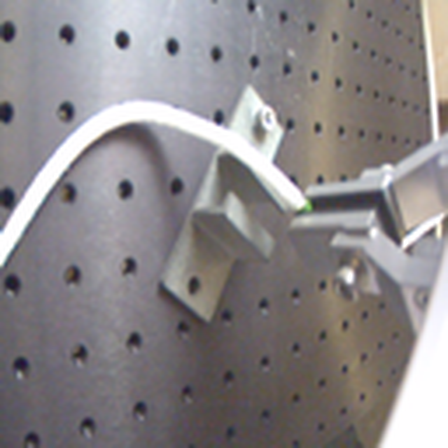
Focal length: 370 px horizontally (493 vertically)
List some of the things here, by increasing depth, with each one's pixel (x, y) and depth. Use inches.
- gray metal bracket: [218, 229], 6.4 in
- silver screw: [264, 120], 7.2 in

